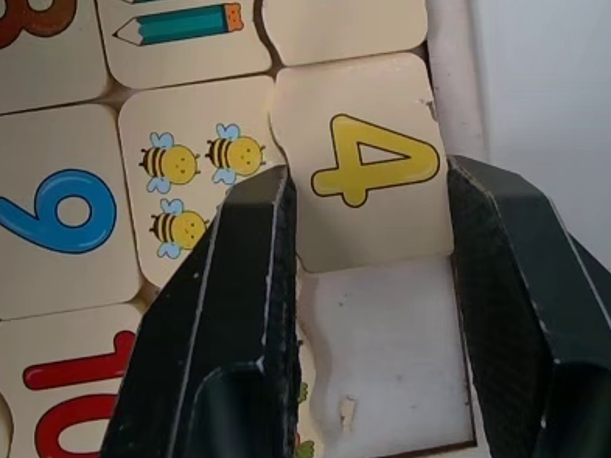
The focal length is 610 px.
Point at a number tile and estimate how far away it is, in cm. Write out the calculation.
Position in the image: (38, 173)
Edge pixels: (31, 113), (62, 309)
Apparent size = sqrt((62 - 31)**2 + (309 - 113)**2) = 198 px
Physical size ~ 3.5 cm
Depth = focal length * physical size / apparent size = 610 * 3.5 / 198 = 10.8 cm
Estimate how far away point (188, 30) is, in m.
0.103
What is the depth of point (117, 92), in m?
0.104
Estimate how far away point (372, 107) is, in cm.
10.2
